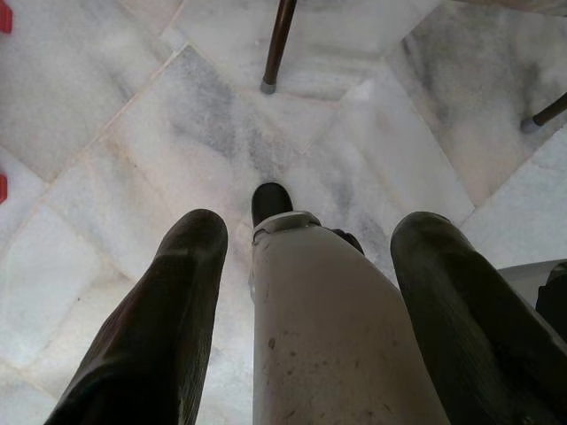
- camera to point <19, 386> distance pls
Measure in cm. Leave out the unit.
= 62.0
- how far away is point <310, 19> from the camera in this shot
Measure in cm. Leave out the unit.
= 59.6
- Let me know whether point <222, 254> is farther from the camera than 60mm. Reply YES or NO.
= YES
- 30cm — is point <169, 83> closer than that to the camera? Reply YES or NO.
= NO
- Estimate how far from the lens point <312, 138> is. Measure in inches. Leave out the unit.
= 24.2
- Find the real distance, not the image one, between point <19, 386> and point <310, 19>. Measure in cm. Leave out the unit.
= 79.7
